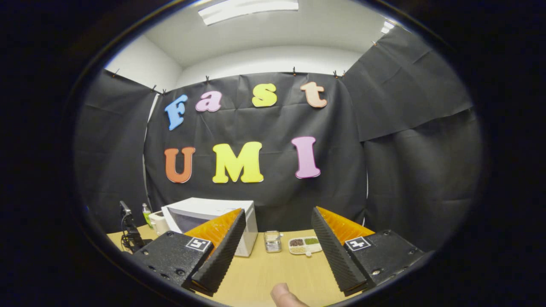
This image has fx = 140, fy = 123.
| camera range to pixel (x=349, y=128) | 0.909 meters |
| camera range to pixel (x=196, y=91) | 0.995 meters |
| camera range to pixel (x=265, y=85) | 0.995 meters |
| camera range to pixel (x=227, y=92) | 0.995 meters |
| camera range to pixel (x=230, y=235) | 0.090 meters |
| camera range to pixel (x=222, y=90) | 0.997 meters |
